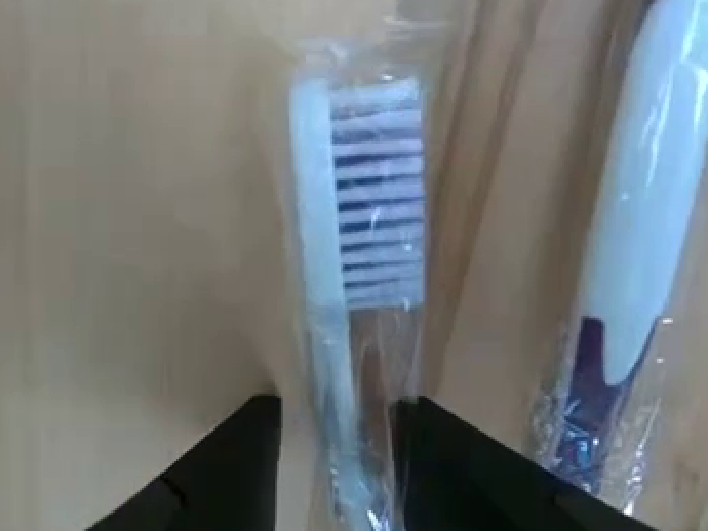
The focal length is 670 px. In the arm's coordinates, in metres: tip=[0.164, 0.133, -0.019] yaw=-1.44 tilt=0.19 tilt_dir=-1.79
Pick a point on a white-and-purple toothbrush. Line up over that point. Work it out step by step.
White-and-purple toothbrush: pixel (643, 203)
Going straight down, the gripper lands at: (338, 420)
Error right in the image ≈ 0.038 m
Error up in the image ≈ 0.038 m
Image right, in the arm's axes = (cos(yaw), sin(yaw)) = (cos(-1.44), sin(-1.44)) = (0.130, -0.991)
Image up, in the arm's axes = (-sin(yaw), cos(yaw)) = (0.991, 0.130)
Move = error right × image right + error up × image up = 0.038 × (0.130, -0.991) + 0.038 × (0.991, 0.130) = (0.043, -0.033) m
Target = tip + move = (0.164, 0.133) + (0.043, -0.033) = (0.207, 0.100) m
Distance to move = √(0.043² + (-0.033)²) = 0.054 m
Lined up before the move (within 0.02 m)? 0.054 ≥ 0.02, so no
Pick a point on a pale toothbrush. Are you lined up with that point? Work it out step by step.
Pale toothbrush: pixel (360, 203)
Going straight down, the gripper lands at: (338, 420)
Error right in the image ≈ -0.002 m
Error up in the image ≈ 0.040 m
Image right, in the arm's axes = (cos(yaw), sin(yaw)) = (cos(-1.44), sin(-1.44)) = (0.130, -0.991)
Image up, in the arm's axes = (-sin(yaw), cos(yaw)) = (0.991, 0.130)
Move = error right × image right + error up × image up = -0.002 × (0.130, -0.991) + 0.040 × (0.991, 0.130) = (0.039, 0.007) m
Target = tip + move = (0.164, 0.133) + (0.039, 0.007) = (0.203, 0.140) m
Distance to move = √(0.039² + 0.007²) = 0.040 m
Lined up (within 0.02 m)? 0.040 ≥ 0.02, so no
